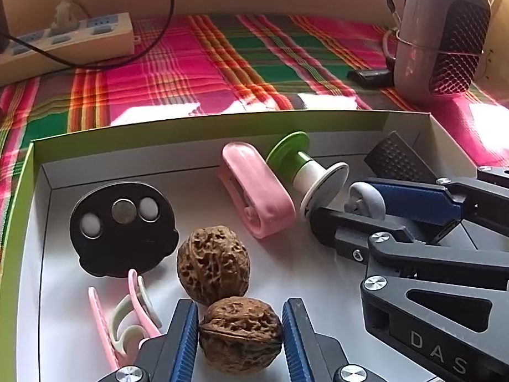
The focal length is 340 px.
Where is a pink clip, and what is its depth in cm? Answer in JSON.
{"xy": [265, 207], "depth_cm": 14.8}
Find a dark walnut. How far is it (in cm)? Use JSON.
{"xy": [240, 331], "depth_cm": 10.8}
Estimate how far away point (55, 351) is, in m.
0.117
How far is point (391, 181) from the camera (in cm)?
15.9
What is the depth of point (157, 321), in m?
0.120
